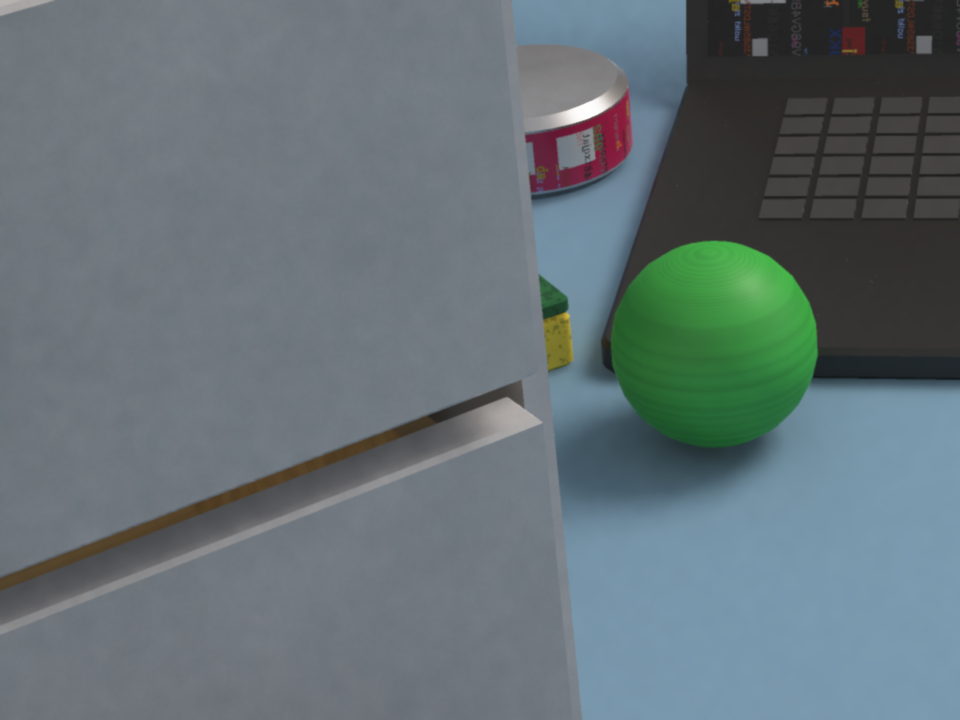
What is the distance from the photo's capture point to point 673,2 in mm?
1214

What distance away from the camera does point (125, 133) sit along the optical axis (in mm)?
411

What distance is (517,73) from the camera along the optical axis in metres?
0.459

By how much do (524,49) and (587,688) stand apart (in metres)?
0.405

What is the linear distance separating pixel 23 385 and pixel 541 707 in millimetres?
135

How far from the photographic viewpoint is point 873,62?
1.084 meters

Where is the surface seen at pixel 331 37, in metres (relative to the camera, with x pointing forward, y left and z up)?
(0.424, 0.024, 0.052)

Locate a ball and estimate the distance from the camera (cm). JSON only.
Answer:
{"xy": [714, 344], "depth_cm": 81.8}

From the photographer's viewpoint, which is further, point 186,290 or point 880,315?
point 880,315

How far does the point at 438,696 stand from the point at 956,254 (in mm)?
493

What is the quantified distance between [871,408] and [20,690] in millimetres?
481

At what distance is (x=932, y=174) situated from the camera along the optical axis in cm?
99.5

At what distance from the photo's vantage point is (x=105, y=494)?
0.434m

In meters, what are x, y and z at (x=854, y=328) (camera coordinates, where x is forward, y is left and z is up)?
(0.896, -0.128, 0.011)

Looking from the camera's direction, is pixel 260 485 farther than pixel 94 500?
Yes

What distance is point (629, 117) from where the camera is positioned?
1.057m

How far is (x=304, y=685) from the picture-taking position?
1.544 feet

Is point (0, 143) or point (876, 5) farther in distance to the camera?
point (876, 5)
